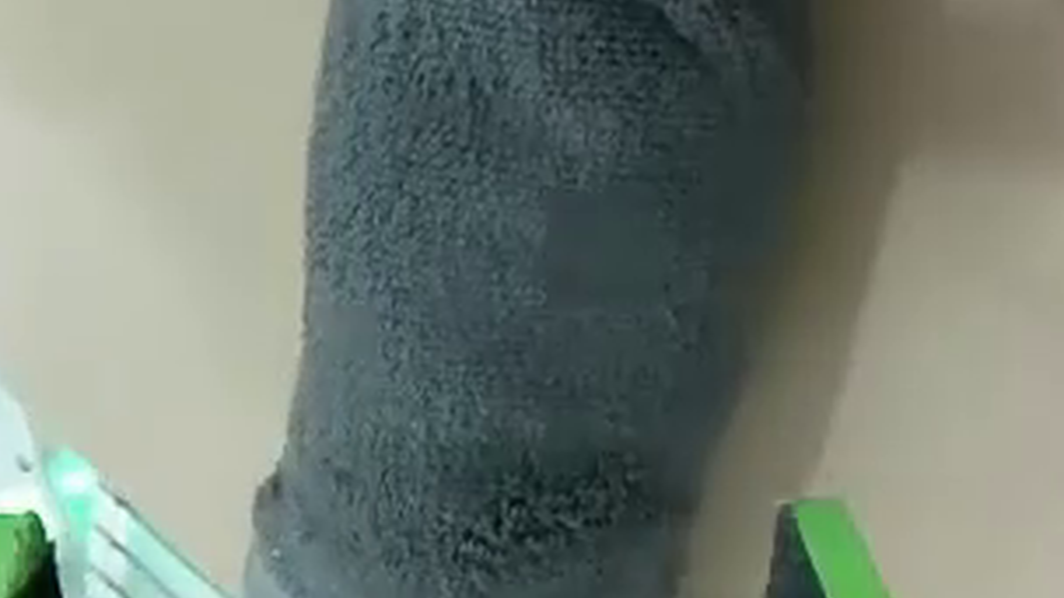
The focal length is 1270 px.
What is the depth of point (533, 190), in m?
0.178
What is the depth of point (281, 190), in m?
0.316
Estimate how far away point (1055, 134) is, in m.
0.189
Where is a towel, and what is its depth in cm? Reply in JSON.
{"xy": [558, 138], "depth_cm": 17.5}
